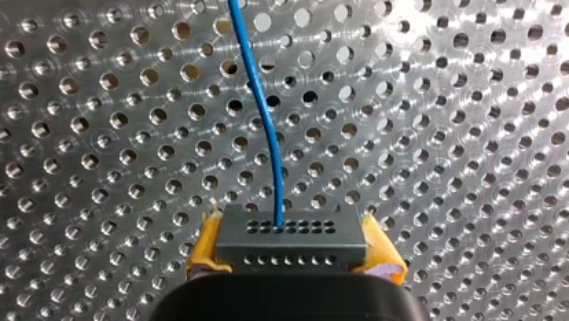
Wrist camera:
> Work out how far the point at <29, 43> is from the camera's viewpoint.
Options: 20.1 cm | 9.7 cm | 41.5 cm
20.1 cm
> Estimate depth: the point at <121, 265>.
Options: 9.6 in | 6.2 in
9.6 in
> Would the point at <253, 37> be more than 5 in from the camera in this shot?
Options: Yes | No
Yes
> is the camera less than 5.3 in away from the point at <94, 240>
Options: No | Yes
No
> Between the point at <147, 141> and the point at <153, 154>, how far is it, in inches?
0.3 in
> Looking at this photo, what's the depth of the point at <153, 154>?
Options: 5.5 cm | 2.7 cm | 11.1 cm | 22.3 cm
22.3 cm
